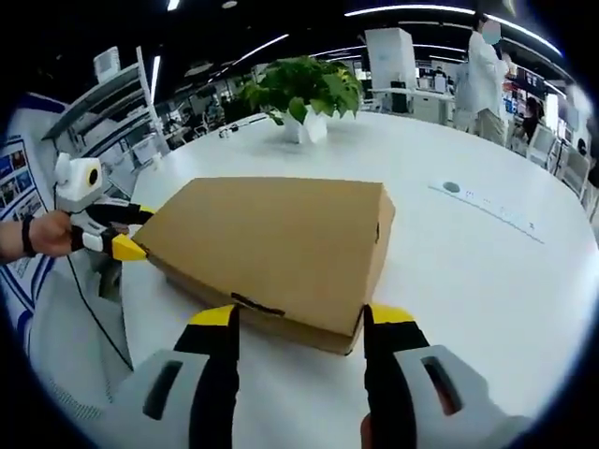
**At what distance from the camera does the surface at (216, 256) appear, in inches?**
6.0 inches

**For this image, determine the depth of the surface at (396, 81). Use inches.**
140.2 inches

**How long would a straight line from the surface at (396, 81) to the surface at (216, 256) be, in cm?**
546.5 centimetres

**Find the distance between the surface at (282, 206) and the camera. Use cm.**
18.0 centimetres

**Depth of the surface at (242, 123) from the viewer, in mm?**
1249 millimetres

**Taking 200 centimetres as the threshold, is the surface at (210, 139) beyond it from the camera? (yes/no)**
No

